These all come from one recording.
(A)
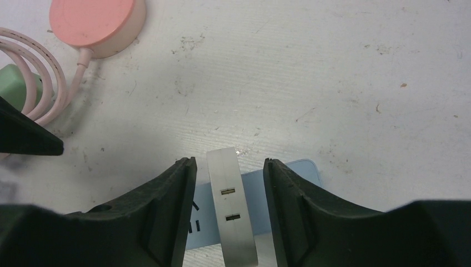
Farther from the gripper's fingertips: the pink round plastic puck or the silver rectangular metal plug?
pink round plastic puck
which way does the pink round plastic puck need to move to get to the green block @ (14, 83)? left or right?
left
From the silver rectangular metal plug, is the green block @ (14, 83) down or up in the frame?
up
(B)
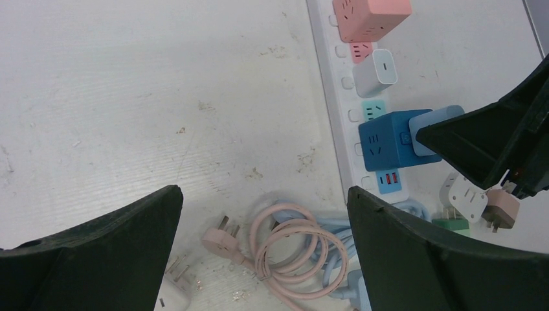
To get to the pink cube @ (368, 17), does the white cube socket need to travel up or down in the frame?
up
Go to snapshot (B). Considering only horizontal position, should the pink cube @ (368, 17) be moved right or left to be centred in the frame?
left
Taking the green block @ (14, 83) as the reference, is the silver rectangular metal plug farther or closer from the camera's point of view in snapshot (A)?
closer
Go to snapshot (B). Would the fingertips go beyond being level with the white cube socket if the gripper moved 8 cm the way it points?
No.
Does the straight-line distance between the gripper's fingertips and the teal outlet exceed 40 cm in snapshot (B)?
No.
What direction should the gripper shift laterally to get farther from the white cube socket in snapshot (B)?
left
